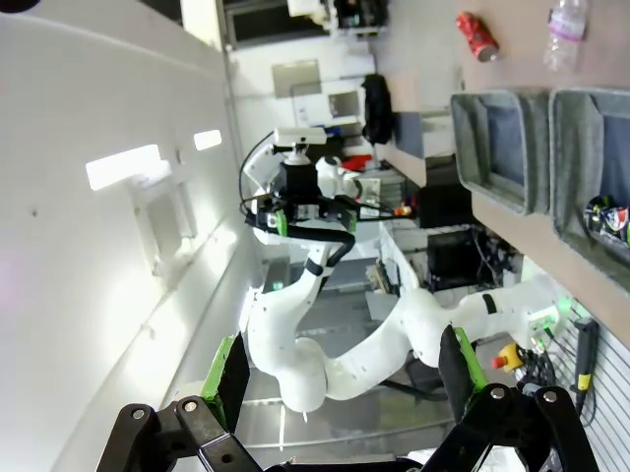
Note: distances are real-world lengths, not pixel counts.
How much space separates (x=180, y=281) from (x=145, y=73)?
1.889 meters

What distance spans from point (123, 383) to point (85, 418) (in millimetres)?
429

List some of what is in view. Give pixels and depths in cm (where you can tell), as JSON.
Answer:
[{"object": "flattened dark printed can", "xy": [610, 219], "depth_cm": 34.5}, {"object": "clear blue-capped bottle", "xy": [566, 29]}, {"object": "crushed red can", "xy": [477, 36], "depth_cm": 60.9}]

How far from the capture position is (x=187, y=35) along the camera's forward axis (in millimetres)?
3793

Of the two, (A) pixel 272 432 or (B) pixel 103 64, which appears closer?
(B) pixel 103 64

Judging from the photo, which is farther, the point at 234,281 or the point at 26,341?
the point at 234,281

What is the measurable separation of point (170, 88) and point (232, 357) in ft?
12.491

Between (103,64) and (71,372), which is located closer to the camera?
(71,372)

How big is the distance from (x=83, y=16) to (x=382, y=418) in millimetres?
4432

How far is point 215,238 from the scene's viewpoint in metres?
4.048

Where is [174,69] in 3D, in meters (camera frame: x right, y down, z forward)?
(-1.485, -1.867, 3.378)

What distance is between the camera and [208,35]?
201.73 inches

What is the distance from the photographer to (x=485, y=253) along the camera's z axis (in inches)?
102.87

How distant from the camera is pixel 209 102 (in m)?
4.472

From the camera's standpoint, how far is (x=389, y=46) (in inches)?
172.56

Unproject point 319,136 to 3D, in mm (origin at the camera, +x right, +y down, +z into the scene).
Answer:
(9, -169, 553)

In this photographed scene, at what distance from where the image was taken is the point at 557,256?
553 millimetres

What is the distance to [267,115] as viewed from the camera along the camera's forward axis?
18.463 feet
